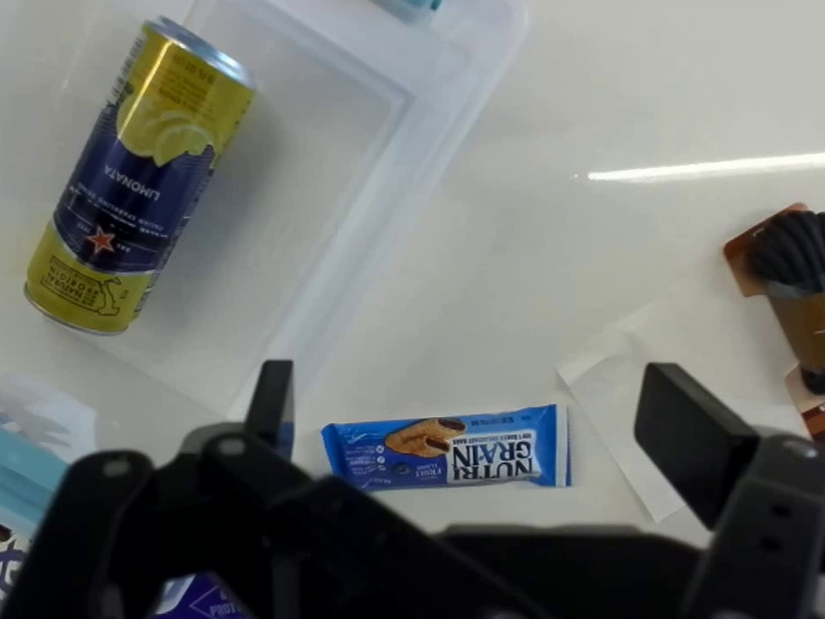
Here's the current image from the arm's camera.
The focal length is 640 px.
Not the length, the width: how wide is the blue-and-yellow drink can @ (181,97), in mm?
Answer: about 54 millimeters
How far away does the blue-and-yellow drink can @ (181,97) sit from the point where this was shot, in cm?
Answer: about 28.1 centimeters
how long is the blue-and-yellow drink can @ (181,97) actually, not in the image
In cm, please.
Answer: about 14.5 centimeters
